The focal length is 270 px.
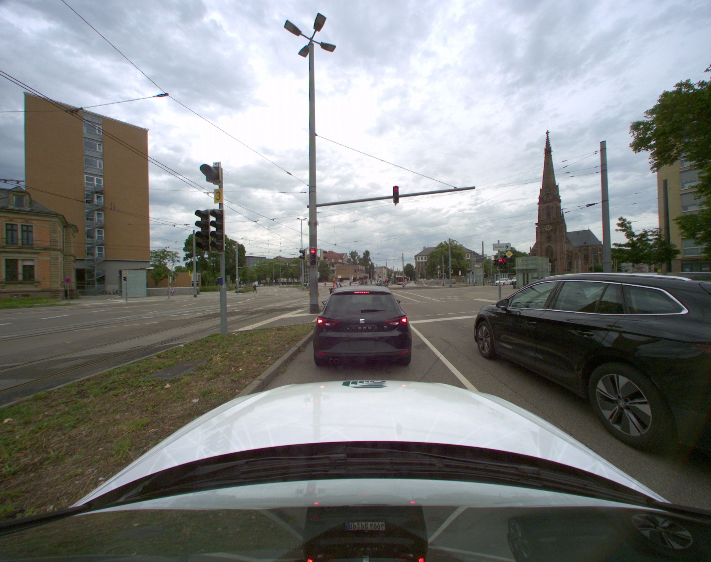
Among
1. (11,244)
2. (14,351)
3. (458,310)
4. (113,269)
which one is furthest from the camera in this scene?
(113,269)

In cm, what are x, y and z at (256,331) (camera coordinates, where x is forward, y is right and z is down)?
(776, -304, 149)

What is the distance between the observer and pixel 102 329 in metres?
10.3

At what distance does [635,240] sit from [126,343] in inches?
1189

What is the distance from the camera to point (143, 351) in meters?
6.53

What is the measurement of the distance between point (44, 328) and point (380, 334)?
615 inches

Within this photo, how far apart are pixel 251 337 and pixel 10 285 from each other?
148ft

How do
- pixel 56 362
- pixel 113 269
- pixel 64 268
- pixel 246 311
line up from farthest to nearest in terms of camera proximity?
pixel 113 269 → pixel 64 268 → pixel 246 311 → pixel 56 362

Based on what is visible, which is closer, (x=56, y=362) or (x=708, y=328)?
(x=708, y=328)

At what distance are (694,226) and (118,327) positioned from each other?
44.3 meters

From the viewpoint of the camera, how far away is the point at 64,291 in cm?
3828

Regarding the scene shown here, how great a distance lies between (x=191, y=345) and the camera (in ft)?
21.6

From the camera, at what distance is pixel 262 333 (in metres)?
7.62

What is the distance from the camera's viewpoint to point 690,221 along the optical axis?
2477cm

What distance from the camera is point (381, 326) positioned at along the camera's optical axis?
429 cm

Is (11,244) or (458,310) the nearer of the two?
(458,310)

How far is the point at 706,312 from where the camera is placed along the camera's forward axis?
2.01 metres

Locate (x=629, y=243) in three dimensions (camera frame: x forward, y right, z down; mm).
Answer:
(20040, 20272, -2693)

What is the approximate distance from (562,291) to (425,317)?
7.90 metres

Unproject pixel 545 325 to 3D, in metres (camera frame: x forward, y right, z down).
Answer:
(3.52, 2.45, 0.60)

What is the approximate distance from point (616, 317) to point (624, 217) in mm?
26136

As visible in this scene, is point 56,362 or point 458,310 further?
point 458,310

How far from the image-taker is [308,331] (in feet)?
24.8
